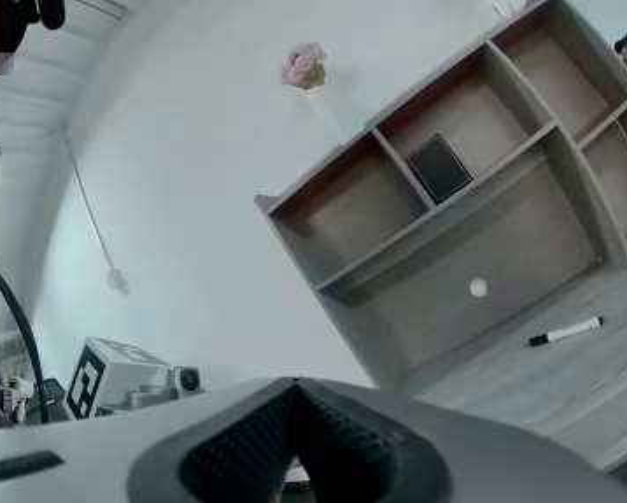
What depth does the camera see the spot at 97,125 at (cm)? Return JSON.
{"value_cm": 84.1}
The spot at 191,21 and the spot at 195,72: distance (cm)? Return JSON.
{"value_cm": 23.1}
Kindly provide the distance between the spot at 258,167 and the spot at 417,332. Answer in cm. Return JSON.
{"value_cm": 58.6}
How far into the scene is the spot at 296,204, counting from the camera (cm)? Return JSON.
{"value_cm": 61.4}
camera to the spot at 258,167 distance pls
Answer in cm. Return JSON.
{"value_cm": 68.5}
Out of the spot at 195,72 and the spot at 417,332, which one is the farther away? Return JSON.
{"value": "spot at 195,72"}
Estimate how far from the lens the spot at 191,21 is. Answer in cm. Return JSON.
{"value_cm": 68.9}
